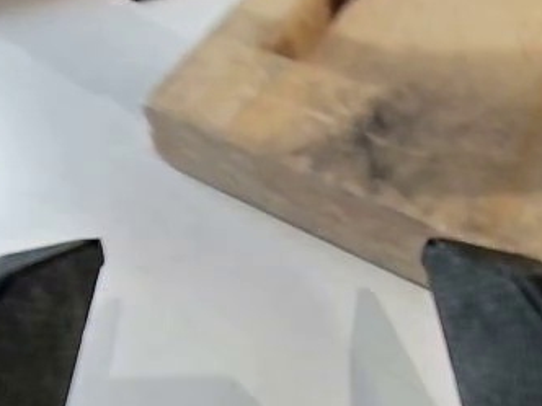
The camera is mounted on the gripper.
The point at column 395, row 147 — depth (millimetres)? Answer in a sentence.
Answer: The distance between the lens and the point at column 395, row 147 is 119 mm.
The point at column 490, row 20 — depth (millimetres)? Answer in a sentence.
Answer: The distance between the lens and the point at column 490, row 20 is 142 mm.
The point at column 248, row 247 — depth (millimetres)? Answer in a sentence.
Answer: The distance between the lens and the point at column 248, row 247 is 139 mm.
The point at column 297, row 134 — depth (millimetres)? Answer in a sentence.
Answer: The distance between the lens and the point at column 297, row 134 is 125 mm.
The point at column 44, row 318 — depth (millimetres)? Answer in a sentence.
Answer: The distance between the lens and the point at column 44, row 318 is 75 mm.
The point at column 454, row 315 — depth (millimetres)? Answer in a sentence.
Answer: The distance between the lens and the point at column 454, row 315 is 85 mm.
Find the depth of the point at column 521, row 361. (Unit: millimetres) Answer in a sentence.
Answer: The camera sees the point at column 521, row 361 at a depth of 66 mm.
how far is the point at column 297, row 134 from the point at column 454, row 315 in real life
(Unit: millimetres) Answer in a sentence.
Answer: Taking depth into account, the point at column 454, row 315 and the point at column 297, row 134 are 59 mm apart.
